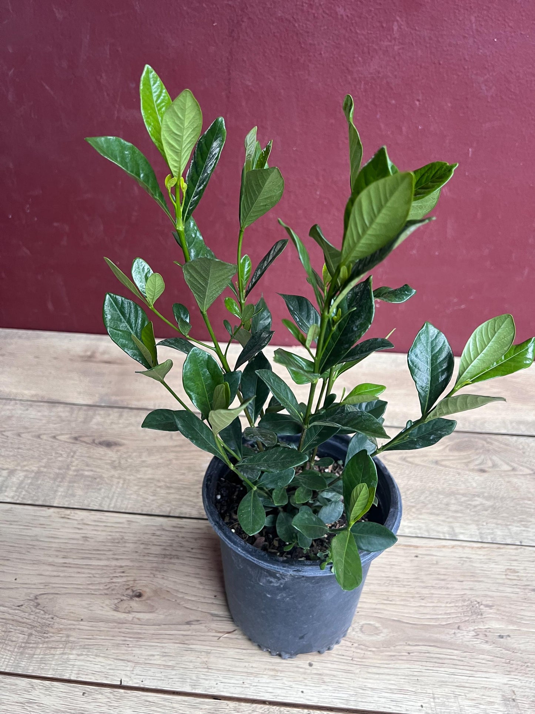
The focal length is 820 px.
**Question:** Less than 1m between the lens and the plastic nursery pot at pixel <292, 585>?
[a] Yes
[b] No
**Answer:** [a]

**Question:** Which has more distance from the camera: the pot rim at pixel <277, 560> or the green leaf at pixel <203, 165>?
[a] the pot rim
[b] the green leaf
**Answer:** [a]

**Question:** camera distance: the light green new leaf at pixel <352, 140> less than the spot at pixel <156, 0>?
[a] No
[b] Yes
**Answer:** [b]

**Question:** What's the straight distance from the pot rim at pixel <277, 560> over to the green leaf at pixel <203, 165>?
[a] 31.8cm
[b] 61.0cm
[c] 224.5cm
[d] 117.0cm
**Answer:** [a]

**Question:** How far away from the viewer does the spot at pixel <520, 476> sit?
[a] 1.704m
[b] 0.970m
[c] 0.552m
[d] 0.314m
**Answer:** [b]

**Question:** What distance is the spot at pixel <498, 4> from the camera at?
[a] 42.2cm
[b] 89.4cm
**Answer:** [b]

